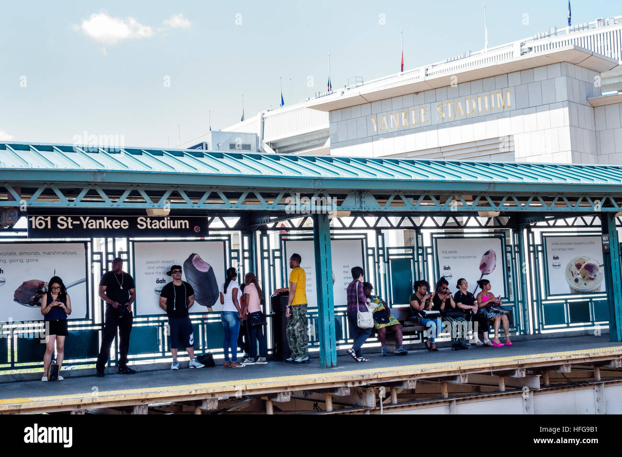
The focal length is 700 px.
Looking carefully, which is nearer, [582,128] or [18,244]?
[18,244]

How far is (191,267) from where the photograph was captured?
42.1 feet

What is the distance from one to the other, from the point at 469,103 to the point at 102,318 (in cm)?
1589

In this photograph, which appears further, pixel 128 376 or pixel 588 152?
pixel 588 152

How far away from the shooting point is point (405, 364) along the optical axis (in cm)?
1120

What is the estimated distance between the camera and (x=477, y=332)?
569 inches

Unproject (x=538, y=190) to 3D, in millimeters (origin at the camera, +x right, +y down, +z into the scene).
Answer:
(4106, -687, 12625)

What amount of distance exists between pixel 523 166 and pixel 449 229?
2037 millimetres

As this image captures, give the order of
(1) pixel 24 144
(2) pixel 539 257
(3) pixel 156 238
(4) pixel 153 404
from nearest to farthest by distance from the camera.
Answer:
(4) pixel 153 404 < (1) pixel 24 144 < (3) pixel 156 238 < (2) pixel 539 257

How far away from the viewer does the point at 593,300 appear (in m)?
16.5

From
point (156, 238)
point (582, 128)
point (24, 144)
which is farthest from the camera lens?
point (582, 128)

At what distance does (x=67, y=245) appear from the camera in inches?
468

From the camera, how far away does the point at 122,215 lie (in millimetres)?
12062

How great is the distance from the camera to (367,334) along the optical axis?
41.0 ft

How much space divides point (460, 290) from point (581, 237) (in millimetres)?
4119

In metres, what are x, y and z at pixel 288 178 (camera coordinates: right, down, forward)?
(-0.34, -0.75, 10.48)

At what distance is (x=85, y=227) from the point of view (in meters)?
11.8

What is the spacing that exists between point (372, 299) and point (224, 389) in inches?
187

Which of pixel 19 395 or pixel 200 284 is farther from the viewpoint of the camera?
pixel 200 284

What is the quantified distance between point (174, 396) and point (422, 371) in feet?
12.2

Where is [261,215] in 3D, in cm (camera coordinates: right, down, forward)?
(-91, -24, 1292)

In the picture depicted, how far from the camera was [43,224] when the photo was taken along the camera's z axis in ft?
37.8

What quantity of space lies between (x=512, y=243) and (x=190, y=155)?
8033mm
